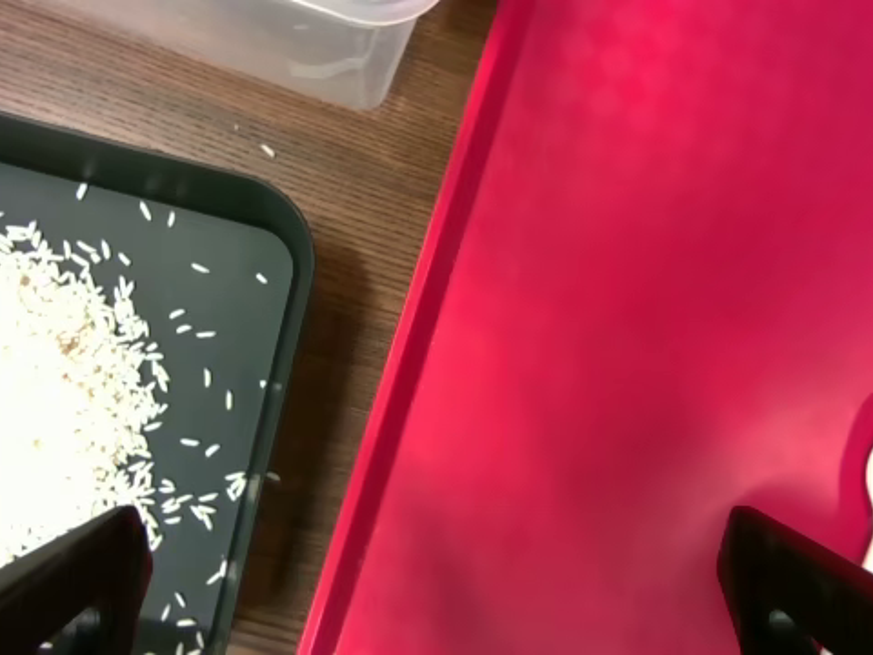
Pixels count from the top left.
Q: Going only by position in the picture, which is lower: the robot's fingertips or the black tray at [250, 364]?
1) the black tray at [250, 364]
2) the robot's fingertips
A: 2
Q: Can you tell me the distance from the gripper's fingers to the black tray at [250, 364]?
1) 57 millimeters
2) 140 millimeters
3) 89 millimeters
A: 2
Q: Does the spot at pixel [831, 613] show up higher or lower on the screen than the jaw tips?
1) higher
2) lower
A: 2
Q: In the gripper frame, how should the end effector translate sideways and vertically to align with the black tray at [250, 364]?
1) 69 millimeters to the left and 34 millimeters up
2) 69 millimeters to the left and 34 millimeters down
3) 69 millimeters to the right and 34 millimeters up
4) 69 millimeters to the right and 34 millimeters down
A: 2
